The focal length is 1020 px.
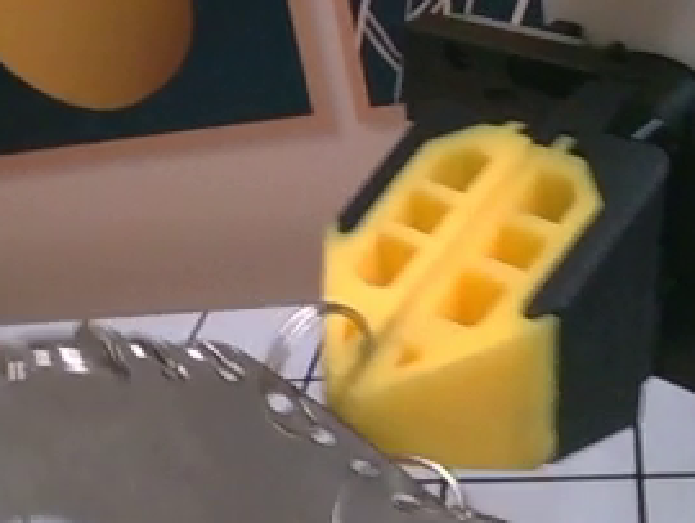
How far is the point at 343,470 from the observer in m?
0.144

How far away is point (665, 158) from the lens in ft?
0.587

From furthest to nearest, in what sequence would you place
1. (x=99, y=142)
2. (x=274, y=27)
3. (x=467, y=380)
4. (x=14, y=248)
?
(x=14, y=248) → (x=99, y=142) → (x=274, y=27) → (x=467, y=380)

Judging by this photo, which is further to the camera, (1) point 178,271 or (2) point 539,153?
(1) point 178,271

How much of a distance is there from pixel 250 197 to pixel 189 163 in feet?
0.176

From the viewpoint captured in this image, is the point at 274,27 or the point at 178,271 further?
the point at 178,271

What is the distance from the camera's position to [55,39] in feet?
2.510

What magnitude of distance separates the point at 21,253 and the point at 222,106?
0.767 feet

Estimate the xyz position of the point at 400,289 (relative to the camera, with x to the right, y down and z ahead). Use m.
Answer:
(0.009, 0.005, 0.179)

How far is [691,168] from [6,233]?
0.747m

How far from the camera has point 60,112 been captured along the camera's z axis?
2.601ft

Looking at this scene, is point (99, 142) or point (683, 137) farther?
point (99, 142)

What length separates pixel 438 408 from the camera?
0.170m

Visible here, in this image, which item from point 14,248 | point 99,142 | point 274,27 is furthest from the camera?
point 14,248

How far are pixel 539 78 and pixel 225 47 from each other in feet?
1.836

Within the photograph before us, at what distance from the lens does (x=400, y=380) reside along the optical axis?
0.550 ft

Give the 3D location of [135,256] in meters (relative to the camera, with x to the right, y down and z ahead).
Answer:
(-0.174, -0.003, 0.838)

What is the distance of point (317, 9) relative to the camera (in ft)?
2.345

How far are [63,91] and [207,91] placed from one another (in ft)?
0.379

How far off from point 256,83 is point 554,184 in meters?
0.585

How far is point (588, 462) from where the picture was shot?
1.722 feet

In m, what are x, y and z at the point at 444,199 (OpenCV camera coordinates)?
(0.018, -0.011, 0.189)

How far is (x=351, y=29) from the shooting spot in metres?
0.717
